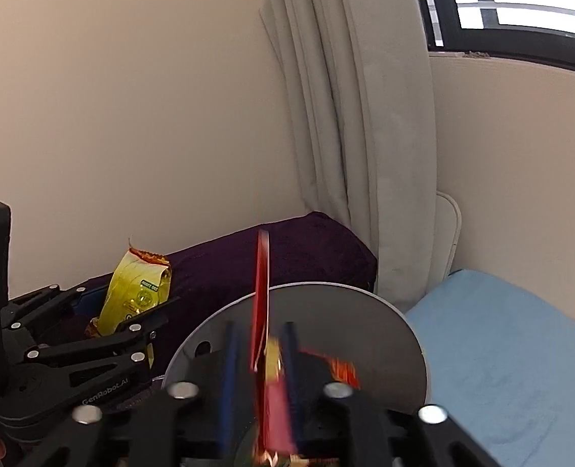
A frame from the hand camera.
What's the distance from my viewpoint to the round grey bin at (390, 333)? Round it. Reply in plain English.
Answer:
From the viewpoint of this photo, the round grey bin at (390, 333) is 27 cm away.
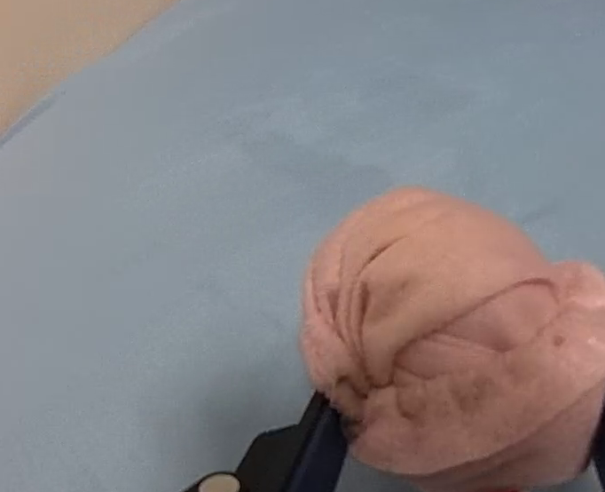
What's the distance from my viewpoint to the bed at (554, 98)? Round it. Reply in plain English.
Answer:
From the viewpoint of this photo, the bed at (554, 98) is 21 cm away.
